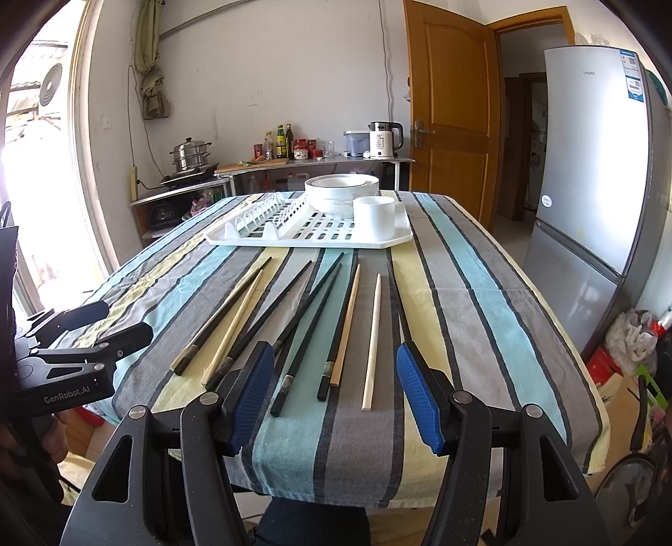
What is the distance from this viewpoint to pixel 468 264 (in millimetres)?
359

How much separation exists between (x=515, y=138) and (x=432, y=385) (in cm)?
356.0

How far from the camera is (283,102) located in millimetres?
1515

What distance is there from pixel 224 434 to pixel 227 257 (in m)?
0.388

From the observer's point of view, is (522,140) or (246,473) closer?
(246,473)

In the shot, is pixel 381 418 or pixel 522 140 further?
pixel 522 140

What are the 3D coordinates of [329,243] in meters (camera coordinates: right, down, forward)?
(-0.007, -0.058, 0.391)

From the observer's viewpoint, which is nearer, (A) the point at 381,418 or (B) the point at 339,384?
(A) the point at 381,418

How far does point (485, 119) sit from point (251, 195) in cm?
174.2

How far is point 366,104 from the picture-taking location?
1.583 metres

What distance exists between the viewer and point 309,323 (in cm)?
26.3

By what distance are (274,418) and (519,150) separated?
11.802ft

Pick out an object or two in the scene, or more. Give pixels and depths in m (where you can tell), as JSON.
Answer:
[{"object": "chopsticks", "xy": [294, 318], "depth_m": 0.268}, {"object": "refrigerator", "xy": [595, 168]}, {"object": "counter", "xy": [311, 161], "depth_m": 1.487}]

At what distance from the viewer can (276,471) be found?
140mm

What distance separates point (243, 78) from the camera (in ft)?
4.482

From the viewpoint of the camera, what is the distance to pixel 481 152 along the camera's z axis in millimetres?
1506

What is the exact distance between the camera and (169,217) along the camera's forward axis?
4.845ft

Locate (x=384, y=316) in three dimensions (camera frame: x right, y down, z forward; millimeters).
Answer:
(53, 36, 271)
